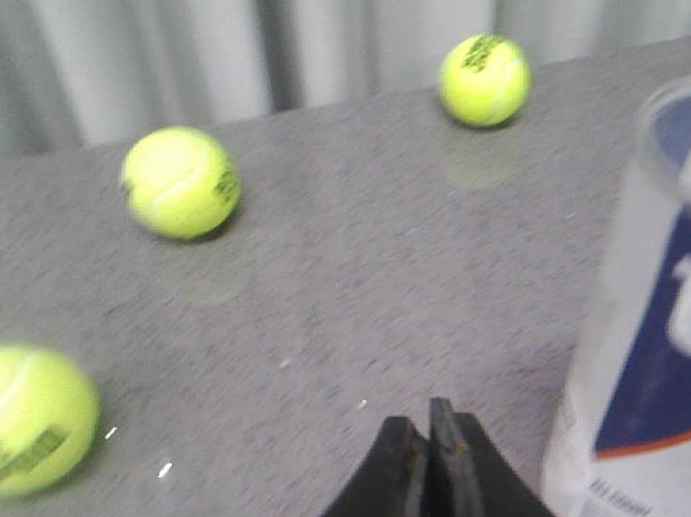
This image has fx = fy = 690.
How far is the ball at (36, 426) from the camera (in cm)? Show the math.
Real size ≈ 6.2 cm
Edge pixels: (36, 347), (36, 490)
Size in pixels = 490 − 347 = 143 px
Depth = focal length × real size / size in pixels = 690 × 6.2 / 143 = 29.9 cm
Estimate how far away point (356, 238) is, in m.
0.453
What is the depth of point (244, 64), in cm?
49.6
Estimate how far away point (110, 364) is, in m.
0.377
